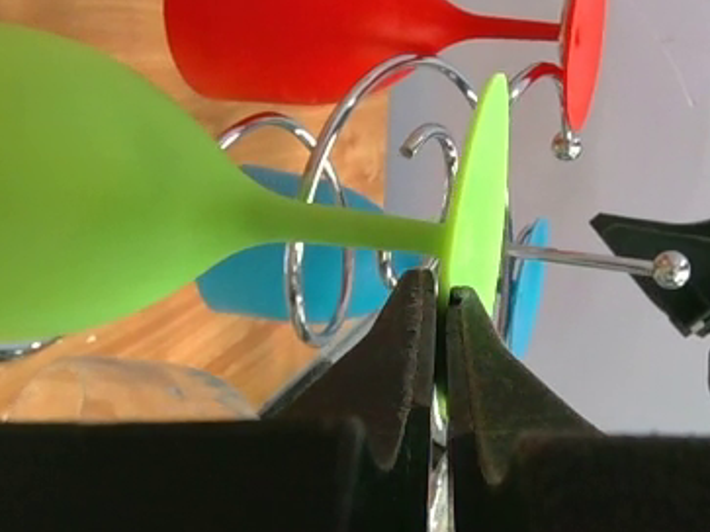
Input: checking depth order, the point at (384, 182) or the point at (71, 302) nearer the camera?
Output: The point at (71, 302) is in front.
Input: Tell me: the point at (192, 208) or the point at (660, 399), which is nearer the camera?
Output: The point at (192, 208), by the look of it.
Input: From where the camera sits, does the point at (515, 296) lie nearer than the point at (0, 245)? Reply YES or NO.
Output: NO
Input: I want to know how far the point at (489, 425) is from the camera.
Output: It's about 7.8 cm away.
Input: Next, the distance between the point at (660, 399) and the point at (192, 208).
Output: Around 84.1 cm.
